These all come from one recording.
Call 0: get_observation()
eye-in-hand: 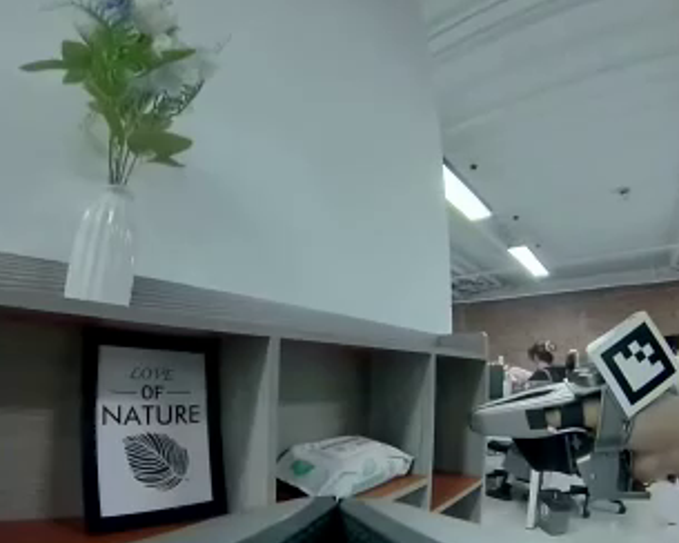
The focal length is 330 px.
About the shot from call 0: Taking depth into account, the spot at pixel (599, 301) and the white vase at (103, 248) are 227.9 inches apart.
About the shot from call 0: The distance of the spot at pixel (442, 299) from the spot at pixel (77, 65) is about 33.8 inches.
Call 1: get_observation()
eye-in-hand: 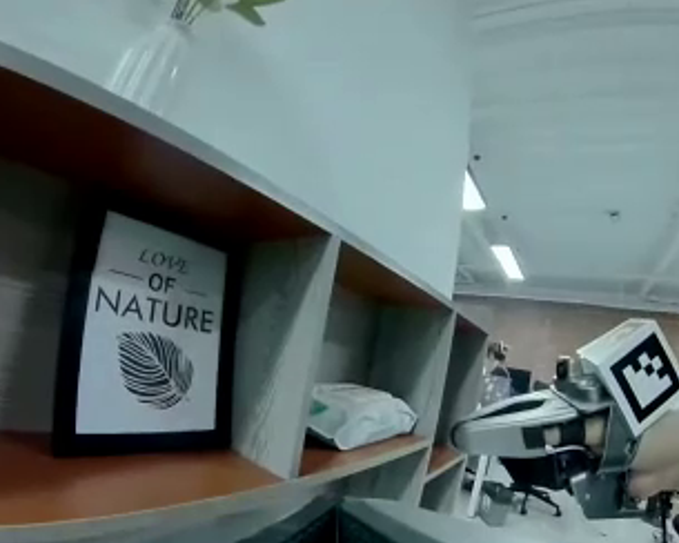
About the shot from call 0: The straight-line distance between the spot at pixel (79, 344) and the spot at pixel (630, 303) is 233.4 inches.
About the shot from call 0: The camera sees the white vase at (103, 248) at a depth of 10.9 inches.
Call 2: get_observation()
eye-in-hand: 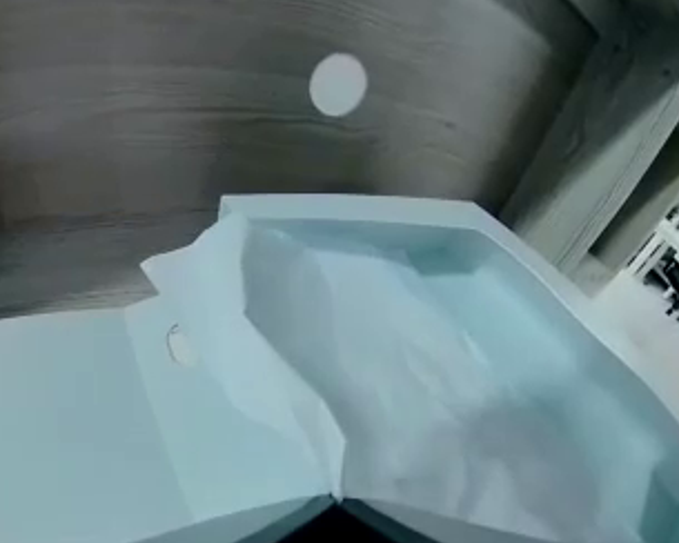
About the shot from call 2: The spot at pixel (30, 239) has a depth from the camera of 7.9 inches.
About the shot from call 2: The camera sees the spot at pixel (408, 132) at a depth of 12.8 inches.
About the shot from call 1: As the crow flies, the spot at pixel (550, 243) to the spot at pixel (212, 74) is 179.6 inches.
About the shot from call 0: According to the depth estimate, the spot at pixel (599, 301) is 170.3 inches from the camera.
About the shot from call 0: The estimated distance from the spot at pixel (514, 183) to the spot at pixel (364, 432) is 123.5 inches.
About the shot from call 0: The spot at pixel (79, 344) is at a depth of 11.7 inches.
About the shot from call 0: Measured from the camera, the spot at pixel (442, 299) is 34.7 inches away.
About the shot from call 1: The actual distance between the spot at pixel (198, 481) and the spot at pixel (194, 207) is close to 8.4 inches.
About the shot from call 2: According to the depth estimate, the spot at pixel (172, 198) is 10.4 inches from the camera.
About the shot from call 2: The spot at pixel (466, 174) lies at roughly 15.6 inches from the camera.
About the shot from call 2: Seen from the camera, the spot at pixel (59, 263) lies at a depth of 7.7 inches.
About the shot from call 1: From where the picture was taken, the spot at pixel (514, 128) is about 92.6 inches away.
